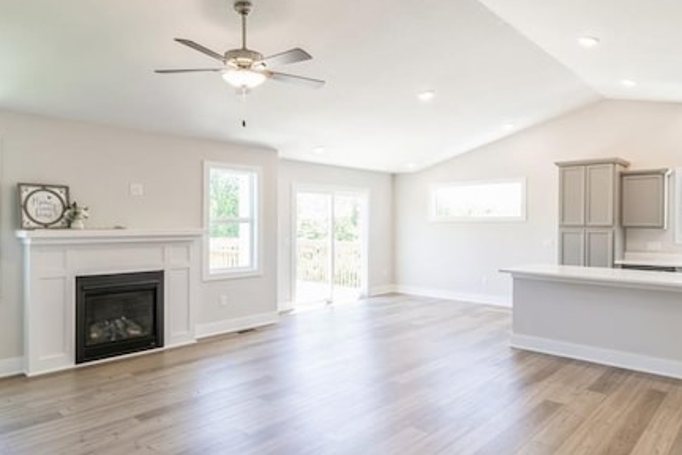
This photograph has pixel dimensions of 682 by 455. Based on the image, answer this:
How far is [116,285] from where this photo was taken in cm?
500

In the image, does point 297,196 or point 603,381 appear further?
point 297,196

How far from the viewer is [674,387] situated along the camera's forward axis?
3806mm

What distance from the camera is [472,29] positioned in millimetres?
4058

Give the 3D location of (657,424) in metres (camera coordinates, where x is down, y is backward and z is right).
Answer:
(1.36, -3.12, 2.20)

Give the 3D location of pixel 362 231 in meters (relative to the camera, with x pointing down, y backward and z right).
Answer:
(0.08, -8.95, 0.43)

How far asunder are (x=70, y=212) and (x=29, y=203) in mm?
342

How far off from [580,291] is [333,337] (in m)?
2.83

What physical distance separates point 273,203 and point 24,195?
294cm

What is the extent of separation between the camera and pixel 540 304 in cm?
498

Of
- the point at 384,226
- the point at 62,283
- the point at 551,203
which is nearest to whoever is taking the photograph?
the point at 62,283

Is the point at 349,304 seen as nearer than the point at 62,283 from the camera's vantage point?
No

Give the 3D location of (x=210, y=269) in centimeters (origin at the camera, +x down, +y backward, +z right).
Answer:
(54, -612, -166)

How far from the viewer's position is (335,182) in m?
8.37

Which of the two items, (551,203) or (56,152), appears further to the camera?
(551,203)

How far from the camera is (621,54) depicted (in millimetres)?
4274

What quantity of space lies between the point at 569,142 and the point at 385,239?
377 centimetres

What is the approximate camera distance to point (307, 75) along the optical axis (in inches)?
180

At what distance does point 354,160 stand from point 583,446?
5.95 meters

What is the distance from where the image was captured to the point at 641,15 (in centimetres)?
325

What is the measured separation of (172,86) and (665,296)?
4932 millimetres

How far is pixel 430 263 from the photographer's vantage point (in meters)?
8.89

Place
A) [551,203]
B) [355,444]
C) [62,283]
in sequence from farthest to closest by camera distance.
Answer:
[551,203], [62,283], [355,444]
